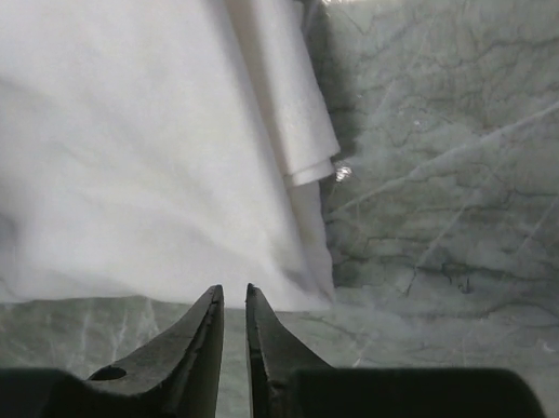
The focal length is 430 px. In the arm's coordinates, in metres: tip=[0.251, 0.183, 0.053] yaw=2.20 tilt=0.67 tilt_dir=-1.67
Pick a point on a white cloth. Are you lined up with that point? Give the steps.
White cloth: pixel (121, 140)
Spot straight below the gripper: (265, 268)
Error right in the image ≈ -0.063 m
Error up in the image ≈ 0.045 m
Image right, in the arm's axes = (cos(yaw), sin(yaw)) = (cos(2.20), sin(2.20)) = (-0.589, 0.808)
Image up, in the arm's axes = (-sin(yaw), cos(yaw)) = (-0.808, -0.589)
Move = error right × image right + error up × image up = -0.063 × (-0.589, 0.808) + 0.045 × (-0.808, -0.589) = (0.001, -0.077) m
New position = tip + move = (0.251, 0.183) + (0.001, -0.077) = (0.252, 0.106) m
Distance to move = √(0.001² + (-0.077)²) = 0.077 m
Lined up (within 0.02 m)? 0.077 ≥ 0.02, so no
